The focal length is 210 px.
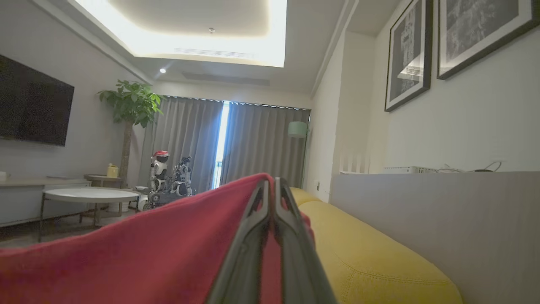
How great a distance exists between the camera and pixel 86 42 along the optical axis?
2504mm

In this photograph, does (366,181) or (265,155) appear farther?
(265,155)

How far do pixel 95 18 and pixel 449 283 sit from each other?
146.08 inches

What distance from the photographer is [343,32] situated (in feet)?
6.317

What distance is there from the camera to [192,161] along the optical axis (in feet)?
12.010

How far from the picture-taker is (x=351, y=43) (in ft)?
6.025

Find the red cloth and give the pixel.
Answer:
(147, 253)

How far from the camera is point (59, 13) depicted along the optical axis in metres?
2.128

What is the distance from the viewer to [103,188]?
7.867 feet

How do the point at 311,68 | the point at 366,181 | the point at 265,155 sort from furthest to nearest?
the point at 265,155
the point at 311,68
the point at 366,181

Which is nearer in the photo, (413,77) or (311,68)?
(413,77)

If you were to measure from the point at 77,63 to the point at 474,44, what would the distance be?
364.9cm

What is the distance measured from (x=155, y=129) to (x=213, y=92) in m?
1.293

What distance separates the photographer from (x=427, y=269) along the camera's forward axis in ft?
1.462

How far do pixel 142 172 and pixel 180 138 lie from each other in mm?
914

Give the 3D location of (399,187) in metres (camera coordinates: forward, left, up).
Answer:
(0.741, -0.465, -0.067)

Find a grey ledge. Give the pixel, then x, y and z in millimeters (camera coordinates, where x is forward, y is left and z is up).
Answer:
(443, 220), at (521, -444, -133)

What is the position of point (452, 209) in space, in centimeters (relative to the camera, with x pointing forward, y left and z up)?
(50.0, -44.9, -10.2)

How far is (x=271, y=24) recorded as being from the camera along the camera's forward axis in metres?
2.359
